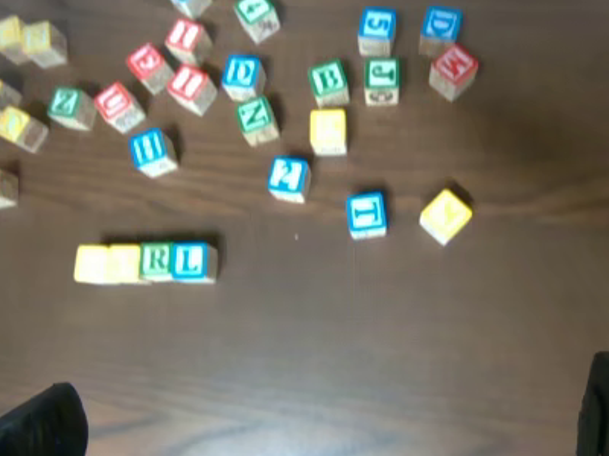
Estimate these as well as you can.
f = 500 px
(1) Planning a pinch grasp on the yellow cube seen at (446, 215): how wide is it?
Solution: Around 3.2 centimeters, I'd say.
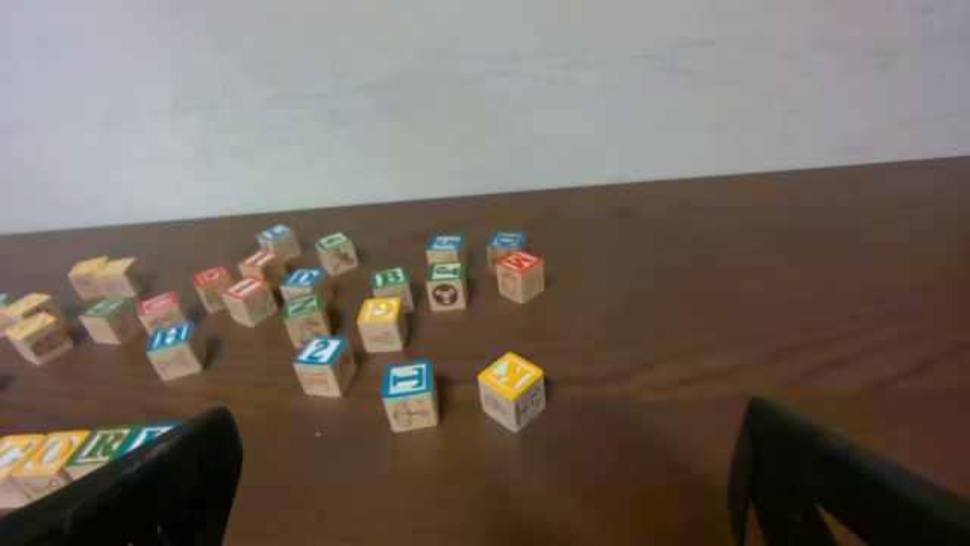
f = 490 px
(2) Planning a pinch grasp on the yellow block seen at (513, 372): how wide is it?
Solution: Around 2.7 centimeters, I'd say.
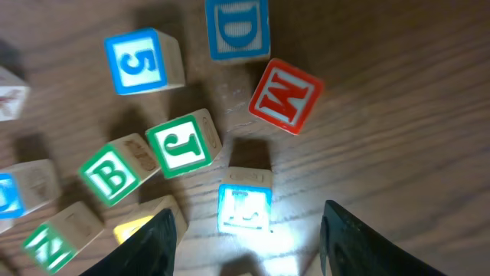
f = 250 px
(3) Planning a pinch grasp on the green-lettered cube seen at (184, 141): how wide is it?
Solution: Around 3.9 centimeters, I'd say.
